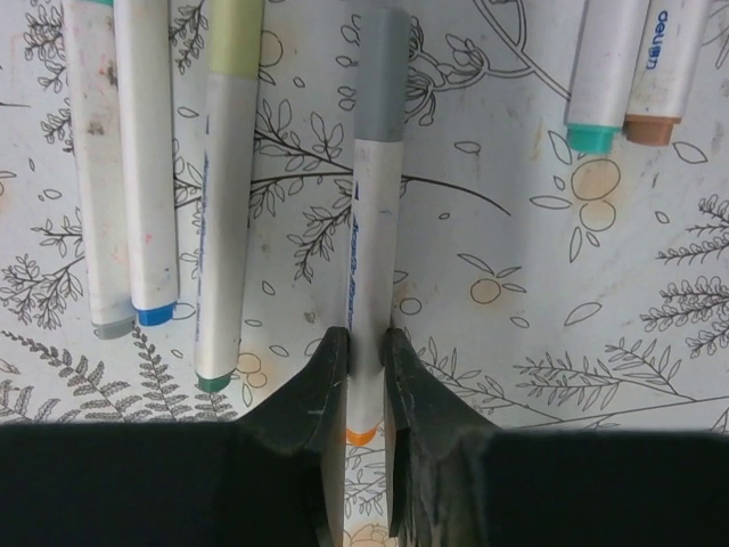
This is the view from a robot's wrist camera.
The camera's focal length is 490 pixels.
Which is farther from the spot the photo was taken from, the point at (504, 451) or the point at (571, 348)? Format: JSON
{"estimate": "point at (571, 348)"}
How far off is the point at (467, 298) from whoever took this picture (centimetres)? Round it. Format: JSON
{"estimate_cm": 15}
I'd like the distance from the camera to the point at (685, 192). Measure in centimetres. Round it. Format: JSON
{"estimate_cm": 13}
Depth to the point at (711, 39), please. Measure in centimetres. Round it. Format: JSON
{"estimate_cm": 12}
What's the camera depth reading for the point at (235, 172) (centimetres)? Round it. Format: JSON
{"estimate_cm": 13}
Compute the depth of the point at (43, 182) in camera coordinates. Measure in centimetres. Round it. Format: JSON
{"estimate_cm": 15}
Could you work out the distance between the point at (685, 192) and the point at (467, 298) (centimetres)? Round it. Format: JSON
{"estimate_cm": 6}
